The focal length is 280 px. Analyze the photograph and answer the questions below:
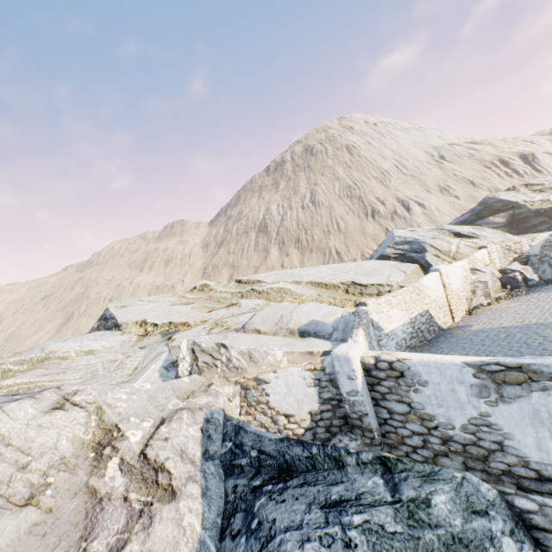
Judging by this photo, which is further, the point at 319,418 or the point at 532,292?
the point at 532,292

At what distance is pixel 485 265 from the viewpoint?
1844 cm

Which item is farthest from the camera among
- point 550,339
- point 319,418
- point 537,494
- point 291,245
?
point 291,245

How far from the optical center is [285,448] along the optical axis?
18.3ft

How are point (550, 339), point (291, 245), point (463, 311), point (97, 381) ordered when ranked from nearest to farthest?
point (97, 381) < point (550, 339) < point (463, 311) < point (291, 245)

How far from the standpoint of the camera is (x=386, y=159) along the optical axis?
66.2 meters

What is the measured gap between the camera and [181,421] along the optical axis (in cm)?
613

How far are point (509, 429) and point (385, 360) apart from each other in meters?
2.33

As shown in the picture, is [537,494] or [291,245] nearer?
[537,494]

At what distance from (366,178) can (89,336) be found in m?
62.8

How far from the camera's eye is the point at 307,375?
7.33 metres

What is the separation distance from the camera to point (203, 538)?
4.38m

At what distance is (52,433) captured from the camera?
5301mm

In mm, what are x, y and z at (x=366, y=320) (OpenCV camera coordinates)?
(3632, 1773, 11016)

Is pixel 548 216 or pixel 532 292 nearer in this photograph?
pixel 532 292

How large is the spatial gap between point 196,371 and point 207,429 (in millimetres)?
2254

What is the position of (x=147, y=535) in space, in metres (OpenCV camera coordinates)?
(-2.06, 4.16, 4.43)

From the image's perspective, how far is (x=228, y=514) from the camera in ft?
15.5

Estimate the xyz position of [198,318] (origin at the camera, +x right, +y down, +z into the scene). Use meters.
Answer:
(-4.07, 2.25, 14.54)

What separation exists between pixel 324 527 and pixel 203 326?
10791mm

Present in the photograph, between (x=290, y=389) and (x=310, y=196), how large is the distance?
211 feet

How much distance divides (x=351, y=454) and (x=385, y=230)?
49.2 m

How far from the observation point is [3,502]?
4.38 metres
